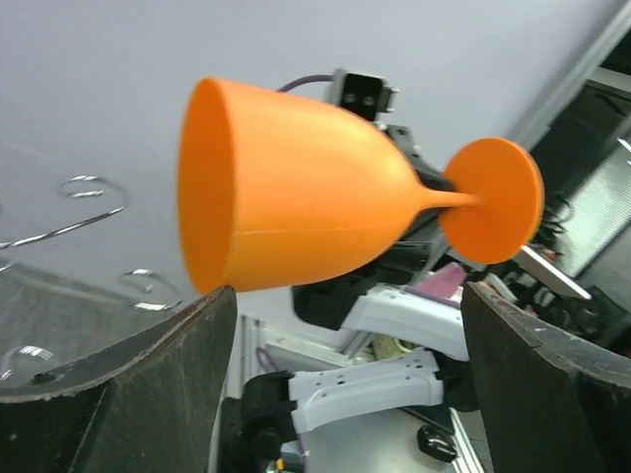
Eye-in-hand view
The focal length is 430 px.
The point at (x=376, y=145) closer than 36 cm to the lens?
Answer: Yep.
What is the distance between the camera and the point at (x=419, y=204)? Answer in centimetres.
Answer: Approx. 19.6 cm.
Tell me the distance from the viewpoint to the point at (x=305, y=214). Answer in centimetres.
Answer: Approx. 15.0 cm.
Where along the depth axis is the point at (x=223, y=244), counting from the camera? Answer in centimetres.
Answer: Approx. 15.7 cm.
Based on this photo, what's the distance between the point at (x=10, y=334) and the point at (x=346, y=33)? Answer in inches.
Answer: Approx. 24.3 in.
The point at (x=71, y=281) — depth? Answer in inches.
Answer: Approx. 28.3 in.
